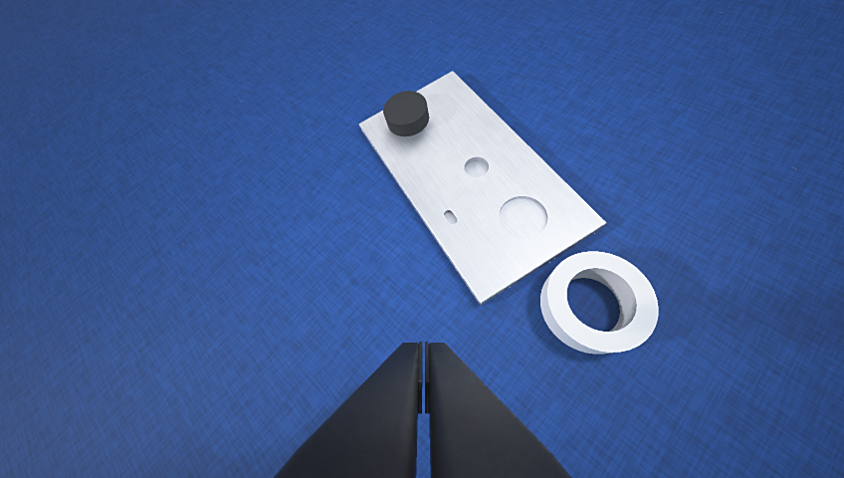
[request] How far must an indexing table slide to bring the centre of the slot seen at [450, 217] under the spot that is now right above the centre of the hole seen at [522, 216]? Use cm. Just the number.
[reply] 4.5
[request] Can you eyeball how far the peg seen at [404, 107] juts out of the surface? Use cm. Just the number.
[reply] 1.2
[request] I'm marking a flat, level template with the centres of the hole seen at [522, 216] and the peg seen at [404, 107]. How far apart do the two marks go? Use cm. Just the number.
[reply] 11.6
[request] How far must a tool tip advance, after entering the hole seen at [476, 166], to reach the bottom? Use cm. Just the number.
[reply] 0.5
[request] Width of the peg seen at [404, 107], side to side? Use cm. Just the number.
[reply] 3.3
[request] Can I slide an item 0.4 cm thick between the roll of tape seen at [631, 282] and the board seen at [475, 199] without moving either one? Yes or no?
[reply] Yes
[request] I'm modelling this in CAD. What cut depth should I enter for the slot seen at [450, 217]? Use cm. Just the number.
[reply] 0.3
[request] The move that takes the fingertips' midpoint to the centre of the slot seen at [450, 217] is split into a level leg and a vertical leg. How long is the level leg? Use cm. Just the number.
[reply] 8.5
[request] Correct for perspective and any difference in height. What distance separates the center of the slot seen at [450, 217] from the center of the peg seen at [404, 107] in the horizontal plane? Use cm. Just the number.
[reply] 9.1
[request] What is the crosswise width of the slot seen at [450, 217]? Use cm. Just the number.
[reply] 0.6
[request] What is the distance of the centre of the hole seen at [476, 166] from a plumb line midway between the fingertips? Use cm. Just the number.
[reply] 12.5
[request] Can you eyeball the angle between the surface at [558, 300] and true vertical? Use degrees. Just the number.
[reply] 90
